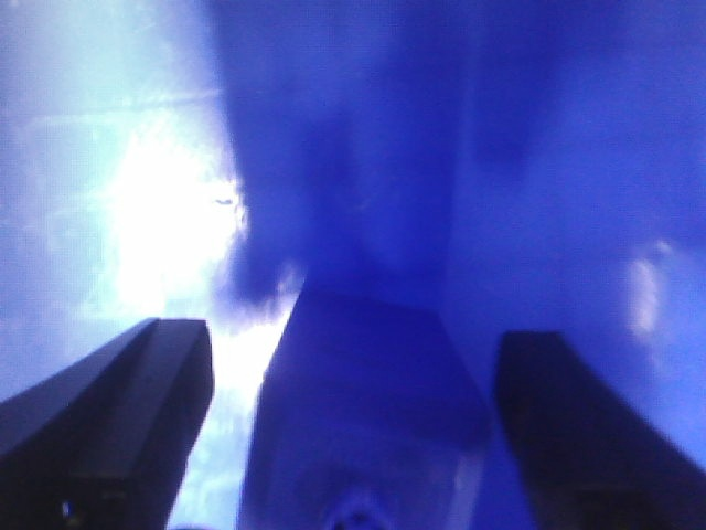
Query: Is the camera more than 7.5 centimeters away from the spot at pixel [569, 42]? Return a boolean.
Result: True
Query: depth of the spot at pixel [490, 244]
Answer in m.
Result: Approximately 0.164 meters.
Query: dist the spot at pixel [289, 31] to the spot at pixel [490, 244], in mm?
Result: Approximately 86 millimeters.
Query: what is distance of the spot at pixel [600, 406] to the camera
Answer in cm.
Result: Approximately 8.6 centimeters.
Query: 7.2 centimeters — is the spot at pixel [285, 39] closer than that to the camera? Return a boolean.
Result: False
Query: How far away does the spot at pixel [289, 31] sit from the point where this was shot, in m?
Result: Approximately 0.158 meters.
